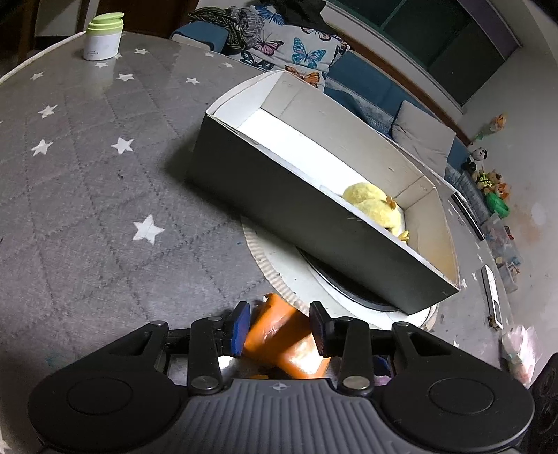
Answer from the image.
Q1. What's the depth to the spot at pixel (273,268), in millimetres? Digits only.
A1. 207

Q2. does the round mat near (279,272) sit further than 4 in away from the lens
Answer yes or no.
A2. Yes

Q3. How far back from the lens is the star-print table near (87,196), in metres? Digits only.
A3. 0.157

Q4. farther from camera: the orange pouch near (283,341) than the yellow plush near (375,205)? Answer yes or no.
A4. No

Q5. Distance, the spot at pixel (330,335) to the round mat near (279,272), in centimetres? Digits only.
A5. 10.7

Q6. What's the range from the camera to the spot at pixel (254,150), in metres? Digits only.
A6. 0.165

